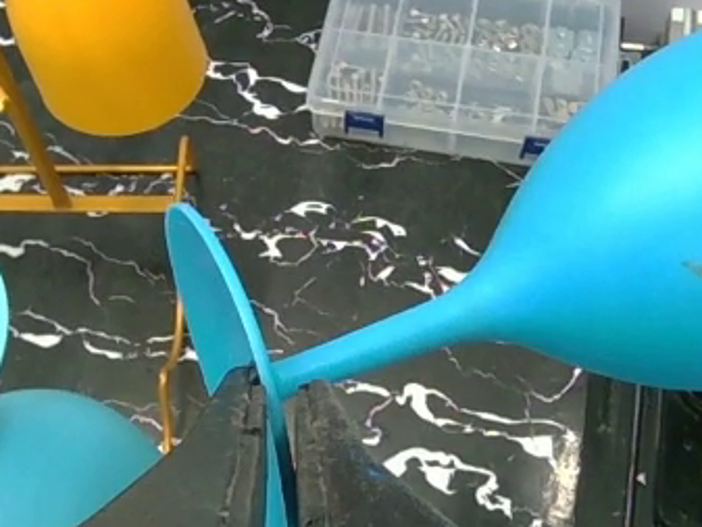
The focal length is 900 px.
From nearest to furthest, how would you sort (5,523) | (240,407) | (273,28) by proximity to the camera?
(240,407) → (5,523) → (273,28)

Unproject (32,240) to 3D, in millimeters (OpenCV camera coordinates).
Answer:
(-216, -15, 597)

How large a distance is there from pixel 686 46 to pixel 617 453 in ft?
1.287

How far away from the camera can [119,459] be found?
0.282 meters

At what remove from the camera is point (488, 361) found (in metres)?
0.561

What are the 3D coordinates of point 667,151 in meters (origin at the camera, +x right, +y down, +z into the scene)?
(0.059, -0.021, 0.173)

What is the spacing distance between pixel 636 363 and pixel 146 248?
0.456 metres

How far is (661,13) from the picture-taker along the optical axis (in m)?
0.692

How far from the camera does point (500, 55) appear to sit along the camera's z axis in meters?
0.631

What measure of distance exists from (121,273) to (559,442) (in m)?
0.295

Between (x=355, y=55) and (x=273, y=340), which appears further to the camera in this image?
(x=355, y=55)

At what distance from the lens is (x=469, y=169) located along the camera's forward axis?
0.629 meters

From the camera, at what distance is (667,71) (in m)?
0.185

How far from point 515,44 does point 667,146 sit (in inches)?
19.02

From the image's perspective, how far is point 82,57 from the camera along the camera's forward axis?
0.384 metres

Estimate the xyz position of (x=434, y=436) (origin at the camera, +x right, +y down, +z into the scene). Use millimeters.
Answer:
(49, 103, 537)

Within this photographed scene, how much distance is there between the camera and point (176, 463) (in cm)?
10.3

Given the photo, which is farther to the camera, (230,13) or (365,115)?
(230,13)

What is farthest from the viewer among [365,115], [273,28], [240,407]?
[273,28]

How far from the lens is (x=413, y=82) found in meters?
0.619

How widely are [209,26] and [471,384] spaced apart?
13.49 inches

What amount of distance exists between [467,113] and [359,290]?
0.139 m

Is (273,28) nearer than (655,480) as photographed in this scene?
No
